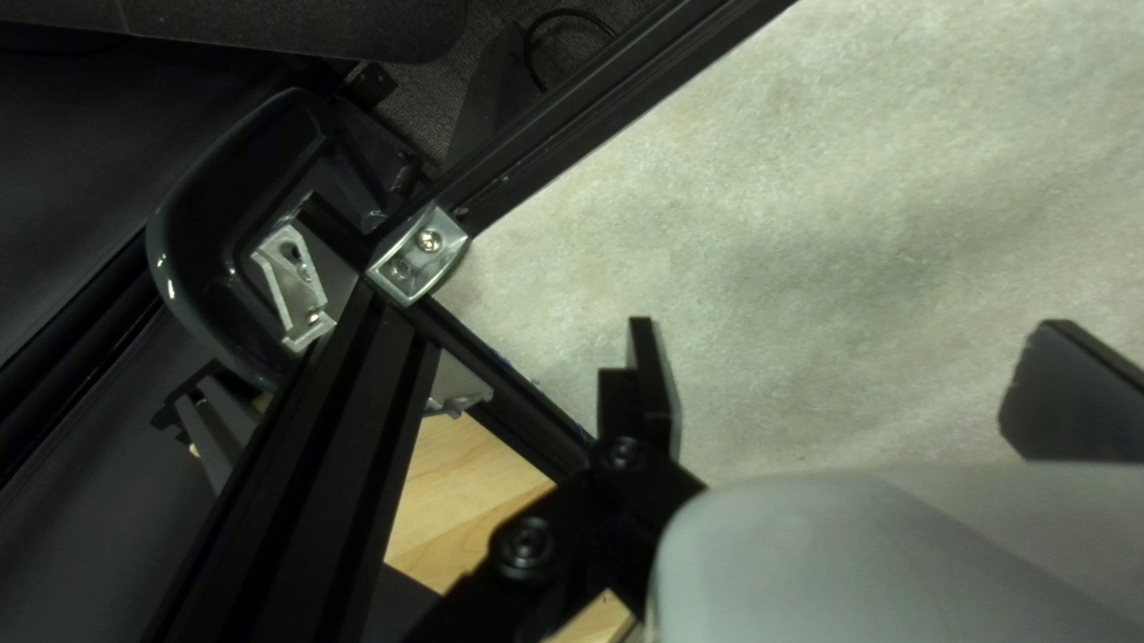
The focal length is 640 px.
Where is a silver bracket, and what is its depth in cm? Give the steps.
Position in the image: (419, 250)
Edges: (382, 289), (452, 219)
Apparent span = √((452 − 382)² + (289 − 219)²) = 99 px
Real span ≈ 3.5 cm
Depth = focal length × real span ÷ apparent span = 640 × 3.5 ÷ 99 = 22.6 cm
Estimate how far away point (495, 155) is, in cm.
21.6
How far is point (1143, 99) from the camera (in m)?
0.202
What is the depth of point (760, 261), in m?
0.238
